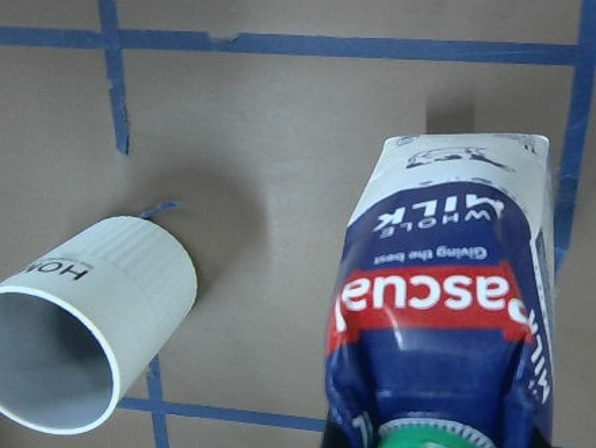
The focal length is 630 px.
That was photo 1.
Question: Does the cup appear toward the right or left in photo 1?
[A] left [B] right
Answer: A

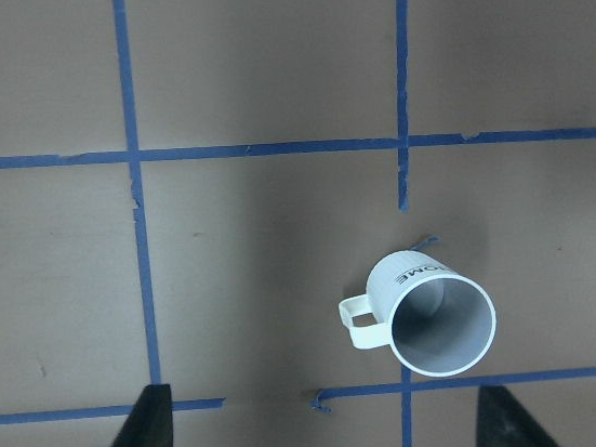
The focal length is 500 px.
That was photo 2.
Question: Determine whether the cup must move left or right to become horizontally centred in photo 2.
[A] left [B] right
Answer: A

